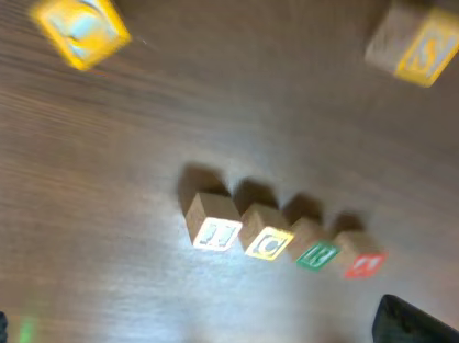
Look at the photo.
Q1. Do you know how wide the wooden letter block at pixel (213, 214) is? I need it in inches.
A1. Edge to edge, the wooden letter block at pixel (213, 214) spans 1.7 inches.

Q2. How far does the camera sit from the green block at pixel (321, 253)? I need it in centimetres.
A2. The range from the camera to the green block at pixel (321, 253) is 29.5 centimetres.

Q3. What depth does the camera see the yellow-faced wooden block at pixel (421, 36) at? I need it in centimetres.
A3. Along the camera's viewing axis, the yellow-faced wooden block at pixel (421, 36) is 19.0 centimetres out.

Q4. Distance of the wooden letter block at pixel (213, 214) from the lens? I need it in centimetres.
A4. Relative to the camera, the wooden letter block at pixel (213, 214) sits at a depth of 25.4 centimetres.

